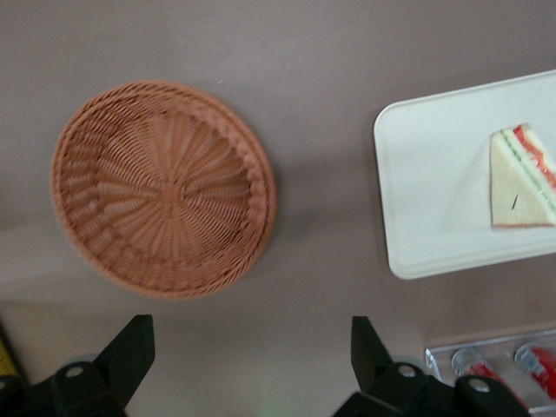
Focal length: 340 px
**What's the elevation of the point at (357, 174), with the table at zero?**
Its height is 0.0cm.

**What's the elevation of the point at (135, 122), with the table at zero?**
Its height is 1.5cm.

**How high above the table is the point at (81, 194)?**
It's 3.4cm up.

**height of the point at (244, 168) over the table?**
It's 2.0cm up.

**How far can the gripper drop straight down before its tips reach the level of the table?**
The drop is 33.9cm.

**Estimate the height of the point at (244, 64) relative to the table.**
Its height is 0.0cm.

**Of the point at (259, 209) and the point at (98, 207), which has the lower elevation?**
The point at (98, 207) is lower.

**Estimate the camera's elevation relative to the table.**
It's 48.0cm up.

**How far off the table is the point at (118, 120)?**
Its height is 2.6cm.

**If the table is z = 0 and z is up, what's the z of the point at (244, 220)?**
It's 2.1cm up.

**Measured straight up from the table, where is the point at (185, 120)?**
It's 1.5cm up.

